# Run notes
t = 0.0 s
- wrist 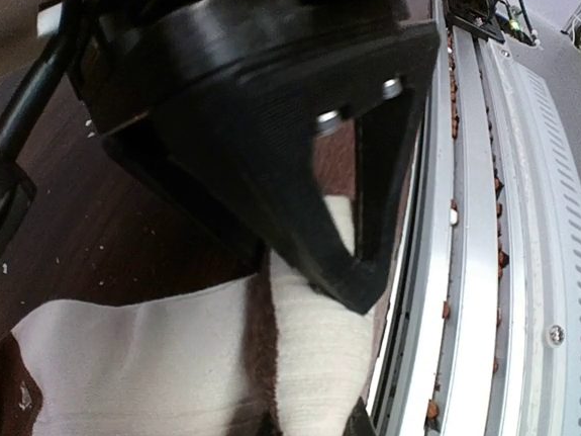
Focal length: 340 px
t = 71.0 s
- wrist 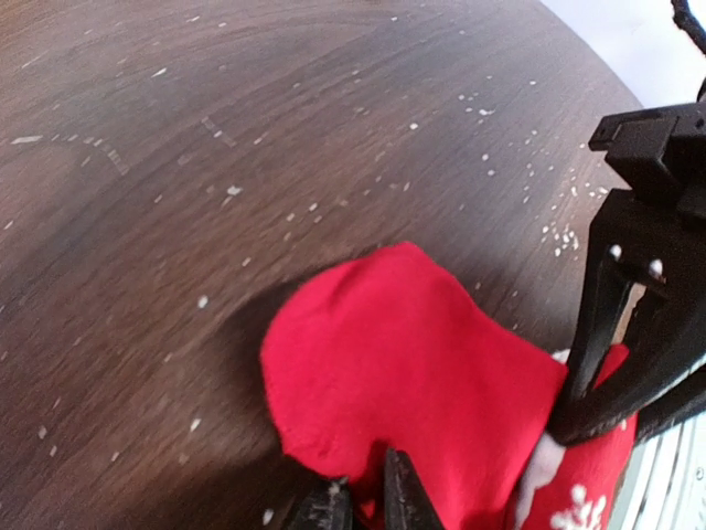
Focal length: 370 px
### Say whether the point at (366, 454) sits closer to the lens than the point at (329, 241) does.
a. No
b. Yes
b.

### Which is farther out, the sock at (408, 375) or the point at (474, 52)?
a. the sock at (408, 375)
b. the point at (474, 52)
b.

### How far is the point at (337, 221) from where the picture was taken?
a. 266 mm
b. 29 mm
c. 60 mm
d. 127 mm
d.

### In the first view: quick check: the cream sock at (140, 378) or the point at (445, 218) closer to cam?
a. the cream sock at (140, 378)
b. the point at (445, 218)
a.

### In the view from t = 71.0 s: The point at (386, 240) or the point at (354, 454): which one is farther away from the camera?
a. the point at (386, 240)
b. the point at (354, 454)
a.

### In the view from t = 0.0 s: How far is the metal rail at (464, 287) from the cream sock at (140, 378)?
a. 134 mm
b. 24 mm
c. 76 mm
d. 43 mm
a.

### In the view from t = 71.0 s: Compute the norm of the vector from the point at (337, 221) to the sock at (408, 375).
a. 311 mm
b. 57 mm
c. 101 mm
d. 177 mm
b.

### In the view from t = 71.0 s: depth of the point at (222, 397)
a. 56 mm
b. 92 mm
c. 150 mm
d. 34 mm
b.

